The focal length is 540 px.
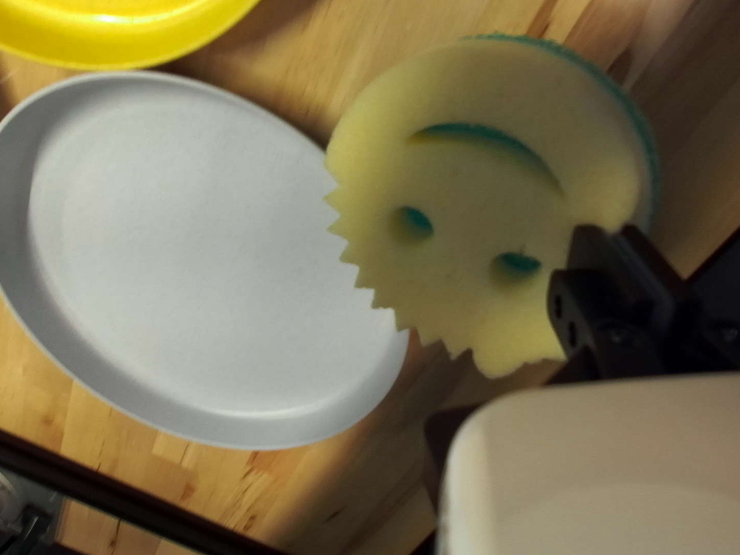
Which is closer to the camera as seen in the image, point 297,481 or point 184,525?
point 297,481

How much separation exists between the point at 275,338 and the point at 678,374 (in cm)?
26.4

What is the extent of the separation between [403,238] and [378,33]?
0.386ft

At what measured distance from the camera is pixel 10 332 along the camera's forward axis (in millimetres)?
395

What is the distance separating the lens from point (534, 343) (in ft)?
0.563

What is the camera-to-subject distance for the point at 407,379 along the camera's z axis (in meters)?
0.347

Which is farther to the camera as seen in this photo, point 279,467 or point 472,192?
point 279,467

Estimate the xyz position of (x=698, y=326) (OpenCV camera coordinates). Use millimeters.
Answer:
(69, 10, 113)

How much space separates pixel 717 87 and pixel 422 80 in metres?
0.159

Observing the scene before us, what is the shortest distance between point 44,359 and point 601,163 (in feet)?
1.341

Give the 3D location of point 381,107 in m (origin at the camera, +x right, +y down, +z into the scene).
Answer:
(0.003, -0.046, 0.147)

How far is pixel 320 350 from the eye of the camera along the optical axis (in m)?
0.343

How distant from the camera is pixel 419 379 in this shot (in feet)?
1.134

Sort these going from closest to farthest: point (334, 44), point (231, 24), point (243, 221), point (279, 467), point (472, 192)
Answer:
1. point (472, 192)
2. point (231, 24)
3. point (334, 44)
4. point (243, 221)
5. point (279, 467)

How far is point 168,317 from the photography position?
0.353 m

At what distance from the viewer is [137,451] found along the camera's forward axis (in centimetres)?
44.6

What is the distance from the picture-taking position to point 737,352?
10.4 centimetres

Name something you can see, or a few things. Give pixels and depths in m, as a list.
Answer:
- gray plate (194, 258): 0.323 m
- yellow plate (102, 25): 0.255 m
- sponge (471, 220): 0.157 m
